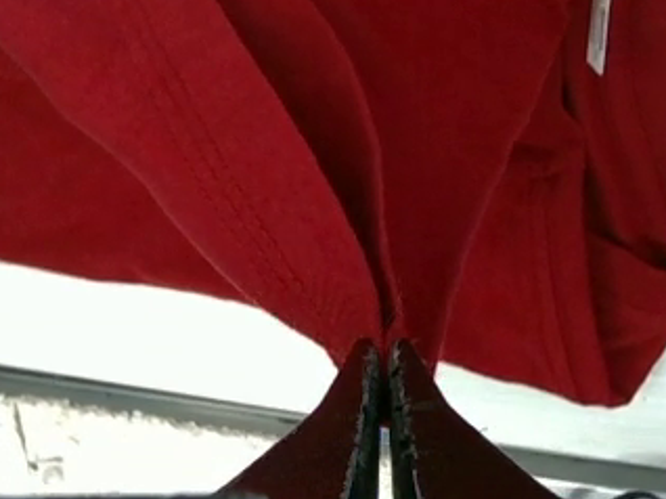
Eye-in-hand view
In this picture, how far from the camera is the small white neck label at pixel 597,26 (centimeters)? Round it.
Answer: 25
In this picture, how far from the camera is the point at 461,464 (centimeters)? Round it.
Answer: 9
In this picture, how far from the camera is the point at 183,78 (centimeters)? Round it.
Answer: 23
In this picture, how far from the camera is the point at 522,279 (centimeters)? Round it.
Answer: 29
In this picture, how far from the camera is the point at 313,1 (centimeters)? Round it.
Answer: 27
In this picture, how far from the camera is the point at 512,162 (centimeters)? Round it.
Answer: 27
